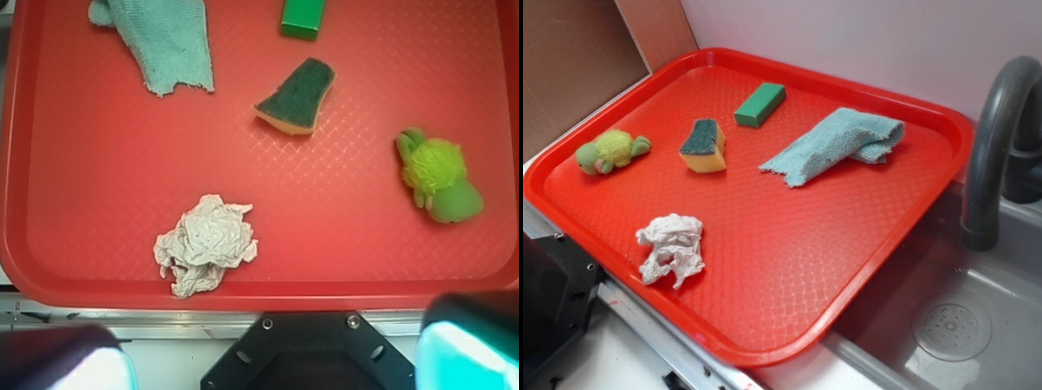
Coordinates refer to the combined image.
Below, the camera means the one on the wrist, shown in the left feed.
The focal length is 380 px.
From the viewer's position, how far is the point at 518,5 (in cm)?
28.5

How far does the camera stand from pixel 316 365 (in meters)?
0.23

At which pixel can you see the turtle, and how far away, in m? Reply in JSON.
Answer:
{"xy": [438, 176], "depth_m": 0.255}

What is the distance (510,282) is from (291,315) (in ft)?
0.54

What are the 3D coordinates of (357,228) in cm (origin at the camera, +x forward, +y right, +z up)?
(28.4, 7.4, -2.5)

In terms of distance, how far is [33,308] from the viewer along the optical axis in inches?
11.49

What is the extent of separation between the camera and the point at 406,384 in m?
0.25

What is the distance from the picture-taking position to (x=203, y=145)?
293mm

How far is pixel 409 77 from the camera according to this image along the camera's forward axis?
11.54 inches

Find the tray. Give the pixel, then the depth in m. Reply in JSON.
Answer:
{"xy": [103, 259], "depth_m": 0.288}

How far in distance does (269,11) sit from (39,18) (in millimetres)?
189

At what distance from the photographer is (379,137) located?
290 mm

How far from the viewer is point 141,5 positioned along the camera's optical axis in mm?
282

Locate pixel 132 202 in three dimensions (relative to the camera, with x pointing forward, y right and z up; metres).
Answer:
(0.291, -0.096, -0.005)

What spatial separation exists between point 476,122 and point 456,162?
58mm

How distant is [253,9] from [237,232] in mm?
179
